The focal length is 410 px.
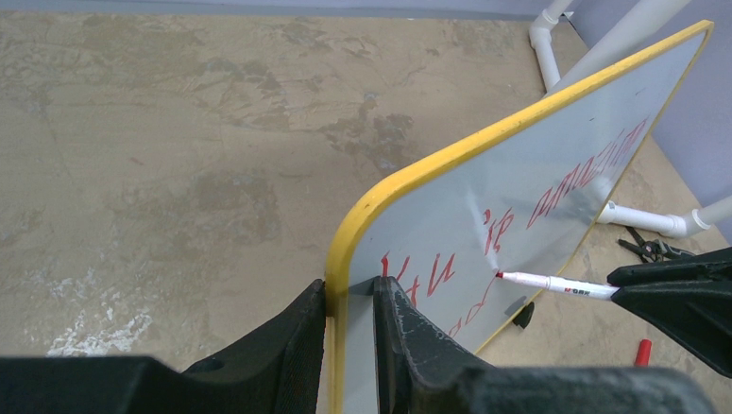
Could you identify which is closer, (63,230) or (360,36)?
(63,230)

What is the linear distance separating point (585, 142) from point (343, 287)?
0.178 meters

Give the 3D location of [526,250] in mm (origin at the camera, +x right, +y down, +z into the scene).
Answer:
(113, 31, 282)

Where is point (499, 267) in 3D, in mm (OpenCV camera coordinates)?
(86, 39, 258)

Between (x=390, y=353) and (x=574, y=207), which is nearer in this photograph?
(x=390, y=353)

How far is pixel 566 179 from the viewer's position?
0.249m

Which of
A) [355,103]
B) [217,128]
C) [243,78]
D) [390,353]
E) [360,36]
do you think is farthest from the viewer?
[360,36]

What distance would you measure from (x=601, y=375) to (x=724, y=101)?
2.927ft

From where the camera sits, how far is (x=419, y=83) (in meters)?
0.565

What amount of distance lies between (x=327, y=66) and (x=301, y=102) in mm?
74

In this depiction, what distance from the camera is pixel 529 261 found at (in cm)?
30.8

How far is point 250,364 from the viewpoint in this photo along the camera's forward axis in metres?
0.070

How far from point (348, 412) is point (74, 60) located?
0.421 m

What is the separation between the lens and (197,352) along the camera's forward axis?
321mm

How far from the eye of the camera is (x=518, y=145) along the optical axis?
167mm

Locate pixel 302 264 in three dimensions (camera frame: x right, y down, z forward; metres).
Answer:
(-0.060, 0.054, 0.385)

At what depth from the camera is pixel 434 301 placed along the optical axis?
0.204 m

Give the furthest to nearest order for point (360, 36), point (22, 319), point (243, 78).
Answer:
point (360, 36) → point (243, 78) → point (22, 319)

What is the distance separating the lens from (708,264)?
0.230m

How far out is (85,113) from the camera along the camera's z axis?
1.254ft

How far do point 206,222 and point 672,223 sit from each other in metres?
0.632

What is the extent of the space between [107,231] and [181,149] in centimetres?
10.1

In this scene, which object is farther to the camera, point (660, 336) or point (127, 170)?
point (660, 336)
